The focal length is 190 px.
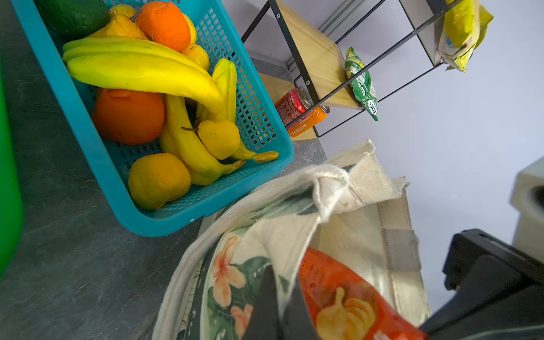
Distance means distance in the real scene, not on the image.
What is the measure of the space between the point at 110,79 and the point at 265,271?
0.686ft

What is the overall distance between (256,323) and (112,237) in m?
0.243

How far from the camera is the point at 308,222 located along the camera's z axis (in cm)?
8.4

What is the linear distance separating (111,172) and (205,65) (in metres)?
0.261

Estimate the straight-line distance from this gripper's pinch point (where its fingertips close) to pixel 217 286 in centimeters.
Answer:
3.3

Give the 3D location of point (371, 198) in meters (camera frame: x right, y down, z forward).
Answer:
(0.082, 0.024, 0.160)

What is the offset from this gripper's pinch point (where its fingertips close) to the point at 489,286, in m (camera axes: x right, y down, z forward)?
(0.141, 0.022, 0.030)

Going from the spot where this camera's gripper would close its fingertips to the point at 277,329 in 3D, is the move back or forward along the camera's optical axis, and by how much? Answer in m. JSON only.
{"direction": "back", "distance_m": 0.033}

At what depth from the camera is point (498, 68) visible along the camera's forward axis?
450 millimetres

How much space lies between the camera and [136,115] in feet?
0.727

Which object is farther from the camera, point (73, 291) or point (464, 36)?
point (464, 36)

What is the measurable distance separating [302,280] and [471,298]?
10.9cm

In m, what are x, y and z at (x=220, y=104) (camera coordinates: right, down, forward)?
(-0.075, -0.082, 0.266)

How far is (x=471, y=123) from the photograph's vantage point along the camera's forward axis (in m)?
0.494

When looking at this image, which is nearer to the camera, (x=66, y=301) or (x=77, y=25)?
(x=66, y=301)

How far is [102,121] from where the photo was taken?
21.3 cm

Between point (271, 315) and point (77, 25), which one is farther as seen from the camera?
point (77, 25)

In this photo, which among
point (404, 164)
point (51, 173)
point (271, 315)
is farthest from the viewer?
point (404, 164)

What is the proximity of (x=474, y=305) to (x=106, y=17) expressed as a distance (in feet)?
1.516

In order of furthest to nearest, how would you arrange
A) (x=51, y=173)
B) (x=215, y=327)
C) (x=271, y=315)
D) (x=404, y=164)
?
1. (x=404, y=164)
2. (x=51, y=173)
3. (x=215, y=327)
4. (x=271, y=315)

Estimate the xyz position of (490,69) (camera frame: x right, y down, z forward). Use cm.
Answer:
(51.9, -22.1, 45.8)

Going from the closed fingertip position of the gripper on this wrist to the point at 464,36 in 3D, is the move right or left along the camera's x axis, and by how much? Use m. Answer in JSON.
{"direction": "right", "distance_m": 0.215}

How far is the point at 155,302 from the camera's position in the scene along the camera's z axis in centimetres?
22.6

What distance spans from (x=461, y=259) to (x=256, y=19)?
450 millimetres

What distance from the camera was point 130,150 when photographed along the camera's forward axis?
26.2 cm

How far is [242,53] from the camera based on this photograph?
343 mm

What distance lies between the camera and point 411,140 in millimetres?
576
